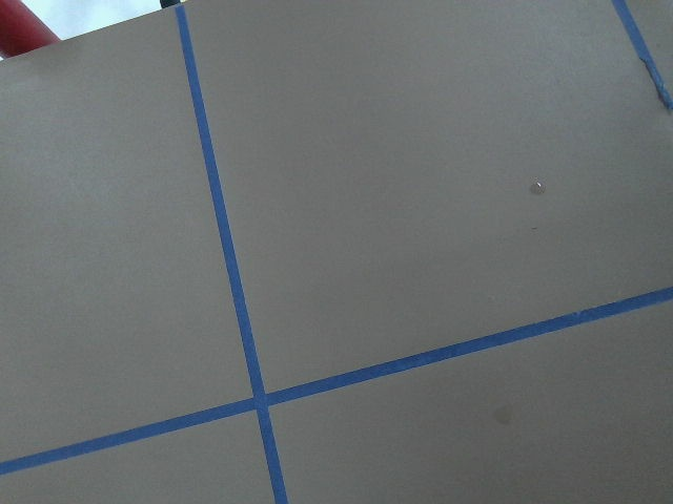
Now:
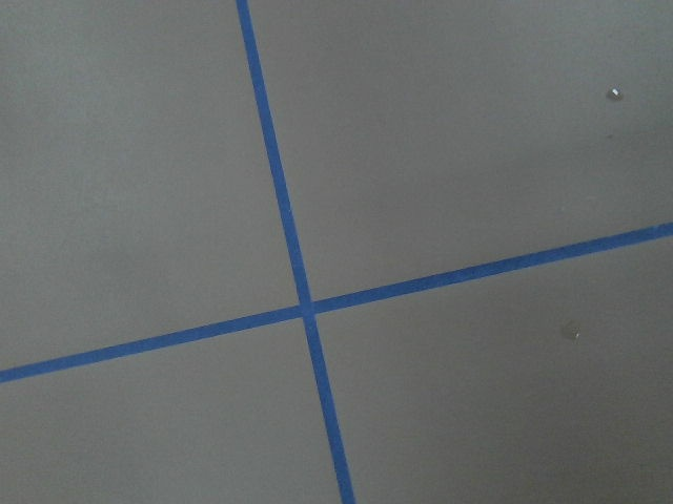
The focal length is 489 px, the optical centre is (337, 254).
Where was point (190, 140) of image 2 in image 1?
[150, 241]
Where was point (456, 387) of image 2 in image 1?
[403, 473]
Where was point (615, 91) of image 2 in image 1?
[539, 184]
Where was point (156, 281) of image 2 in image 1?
[118, 378]
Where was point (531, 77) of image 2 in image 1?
[460, 174]
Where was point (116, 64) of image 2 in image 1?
[80, 171]
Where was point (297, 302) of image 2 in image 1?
[251, 395]
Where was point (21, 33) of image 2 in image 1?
out of view
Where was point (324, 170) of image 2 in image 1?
[274, 267]
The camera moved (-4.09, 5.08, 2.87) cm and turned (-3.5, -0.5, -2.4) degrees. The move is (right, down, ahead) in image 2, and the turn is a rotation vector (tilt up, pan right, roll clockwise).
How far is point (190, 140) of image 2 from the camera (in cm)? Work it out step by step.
Same point in image 1: (150, 241)
Lens distortion: small
With the camera's turn undone = (150, 241) rotated by (3.5, 0.5, 2.4) degrees = (155, 203)
Disparity in y = 203 - 140 = 63 px
Pixels from centre = 203 - 254 = -51 px
Depth = (focal length * move down - pixels from centre * move ahead) / disparity = (489 * 5.08 - (-51) * 2.87) / 63 = (2484.12 - (-146.37)) / 63 = 2630.49 / 63 = 41.8 cm
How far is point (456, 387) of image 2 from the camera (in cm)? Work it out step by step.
Same point in image 1: (403, 473)
Lens distortion: small
With the camera's turn undone = (403, 473) rotated by (3.5, 0.5, 2.4) degrees = (397, 441)
Disparity in x = 397 - 456 = -59 px
Pixels from centre = 397 - 337 = 60 px
Depth = (focal length * move right - pixels from centre * move ahead) / disparity = (489 * (-4.09) - 60 * 2.87) / (-59) = (-2000.01 - 172.2) / (-59) = -2172.21 / (-59) = 36.8 cm
